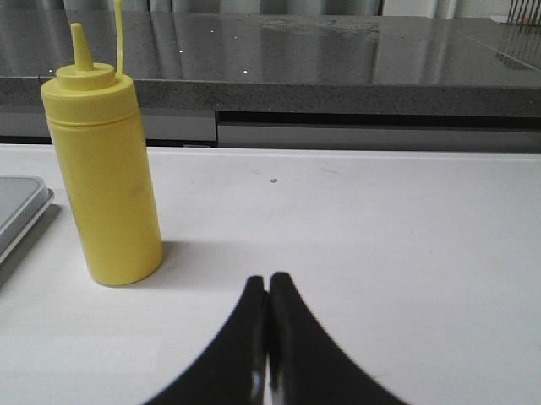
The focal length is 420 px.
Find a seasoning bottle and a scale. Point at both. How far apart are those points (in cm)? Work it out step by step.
Seasoning bottle: pixel (104, 173), depth ≈ 29.3 cm
Scale: pixel (19, 212), depth ≈ 37.6 cm
Difference across the image ≈ 11.3 cm
Depth difference = 37.6 − 29.3 = 8.3 cm
Total distance = √(difference across the image² + depth difference²) = √(11.3² + 8.3²) = 14.0 cm
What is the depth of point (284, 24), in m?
0.93
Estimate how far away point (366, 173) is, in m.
0.52
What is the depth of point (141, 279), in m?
0.35
